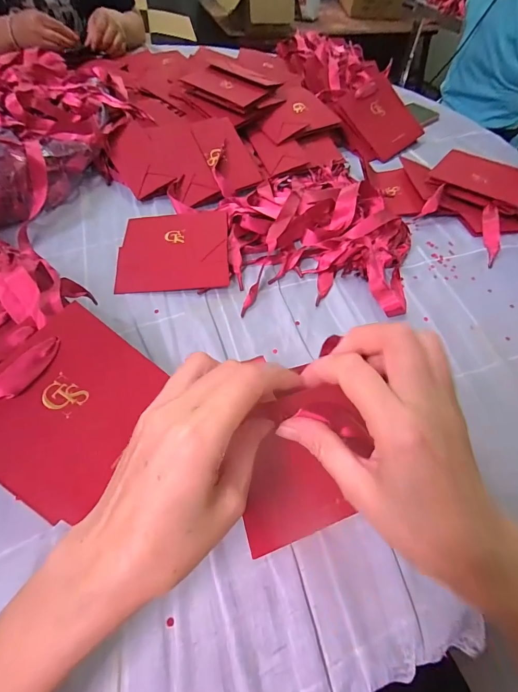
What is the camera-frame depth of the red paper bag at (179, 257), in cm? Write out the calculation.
Edge pixels: (118, 252), (228, 252)
True size across the line of sight ≈ 14.5 cm
Size in pixels = 228 - 118 = 110 px
Focal length ≈ 350 px
Depth = focal length * true size / size in pixels = 350 * 14.5 / 110 = 46.1 cm
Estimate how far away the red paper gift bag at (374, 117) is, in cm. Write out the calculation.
Edge pixels: (349, 92), (394, 157)
True size across the line of sight ≈ 14.9 cm
Size in pixels = sqrt((394 - 349)^2 + (157 - 92)^2) = 79 px
Depth = focal length * true size / size in pixels = 350 * 14.9 / 79 = 66.0 cm
